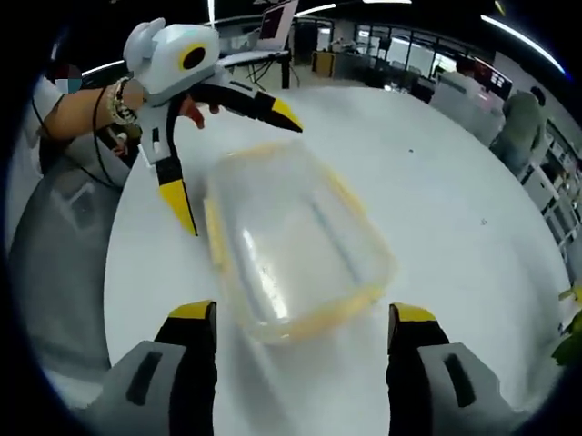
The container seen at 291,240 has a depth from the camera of 20.7 cm.
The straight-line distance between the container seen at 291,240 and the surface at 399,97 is 87.5 cm.
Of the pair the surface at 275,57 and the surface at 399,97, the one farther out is the surface at 399,97.
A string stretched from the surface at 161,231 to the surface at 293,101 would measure 49.0 cm.
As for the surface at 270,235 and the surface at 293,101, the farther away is the surface at 293,101.
